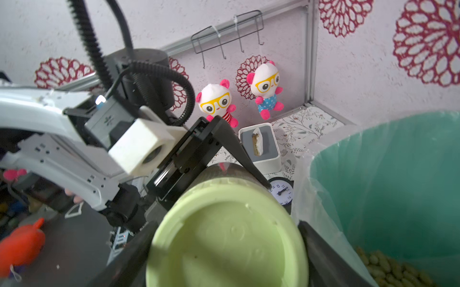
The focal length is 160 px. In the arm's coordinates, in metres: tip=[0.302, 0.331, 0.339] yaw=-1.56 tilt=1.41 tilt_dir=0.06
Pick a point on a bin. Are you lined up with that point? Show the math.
Bin: at (398, 270)
Spot straight below the gripper: (229, 231)
Error right in the image ≈ 0.199 m
Error up in the image ≈ 0.044 m (as if seen from straight overhead; perspective puts the point's pixel below the landing spot)
Image right, in the arm's axes = (cos(yaw), sin(yaw)) = (cos(-1.56), sin(-1.56)) = (0.011, -1.000)
Image up, in the arm's axes = (-sin(yaw), cos(yaw)) = (1.000, 0.011)
Move = error right * image right + error up * image up = 0.199 * (0.011, -1.000) + 0.044 * (1.000, 0.011) = (0.046, -0.199) m
Target = tip + move = (0.302, 0.331) + (0.046, -0.199) = (0.348, 0.132) m
Distance to move = sqrt(0.046^2 + (-0.199)^2) = 0.204 m
Lined up (within 0.02 m)? 0.204 >= 0.02, so no
